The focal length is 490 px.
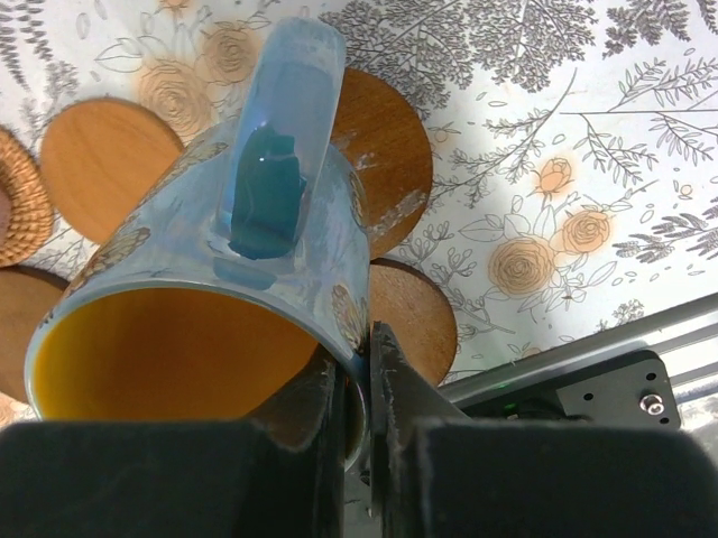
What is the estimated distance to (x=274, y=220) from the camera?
4.05 inches

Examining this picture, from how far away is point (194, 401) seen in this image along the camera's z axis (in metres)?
0.156

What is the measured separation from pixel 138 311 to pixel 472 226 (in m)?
0.193

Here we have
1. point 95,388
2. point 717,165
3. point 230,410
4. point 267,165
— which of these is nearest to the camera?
point 267,165

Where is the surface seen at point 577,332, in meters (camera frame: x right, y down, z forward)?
(0.140, 0.041, 0.308)

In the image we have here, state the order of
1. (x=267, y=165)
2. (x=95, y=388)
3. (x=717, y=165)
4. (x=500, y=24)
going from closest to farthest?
(x=267, y=165) < (x=95, y=388) < (x=500, y=24) < (x=717, y=165)

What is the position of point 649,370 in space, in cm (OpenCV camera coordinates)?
(18.5, 6.5, 30.6)

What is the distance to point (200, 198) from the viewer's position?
0.120 m

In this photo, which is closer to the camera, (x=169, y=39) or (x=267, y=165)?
(x=267, y=165)

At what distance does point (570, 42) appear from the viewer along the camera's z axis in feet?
0.791

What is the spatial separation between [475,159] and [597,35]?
0.272ft

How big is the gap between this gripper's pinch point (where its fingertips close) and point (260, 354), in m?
0.040

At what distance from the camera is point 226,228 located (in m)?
0.103

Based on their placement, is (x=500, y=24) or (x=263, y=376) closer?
(x=263, y=376)

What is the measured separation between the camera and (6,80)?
268mm

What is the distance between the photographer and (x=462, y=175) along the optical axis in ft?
0.893

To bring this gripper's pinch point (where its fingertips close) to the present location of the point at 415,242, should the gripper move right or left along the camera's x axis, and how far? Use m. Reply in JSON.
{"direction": "right", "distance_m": 0.034}

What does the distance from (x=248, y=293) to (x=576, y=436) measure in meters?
0.075

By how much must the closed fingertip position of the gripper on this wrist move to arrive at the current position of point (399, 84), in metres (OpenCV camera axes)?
(0.021, -0.117, 0.106)

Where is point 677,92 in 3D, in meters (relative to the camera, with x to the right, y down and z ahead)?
(0.163, -0.091, 0.247)

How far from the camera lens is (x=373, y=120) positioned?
0.252 meters

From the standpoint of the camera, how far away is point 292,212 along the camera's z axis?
0.104 m

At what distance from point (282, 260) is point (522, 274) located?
0.219 metres

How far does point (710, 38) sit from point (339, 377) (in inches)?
10.28

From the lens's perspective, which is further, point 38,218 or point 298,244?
point 38,218

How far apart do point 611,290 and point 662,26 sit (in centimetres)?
14.5

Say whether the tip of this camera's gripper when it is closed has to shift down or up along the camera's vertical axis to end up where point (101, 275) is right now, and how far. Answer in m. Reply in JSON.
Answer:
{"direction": "up", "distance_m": 0.019}
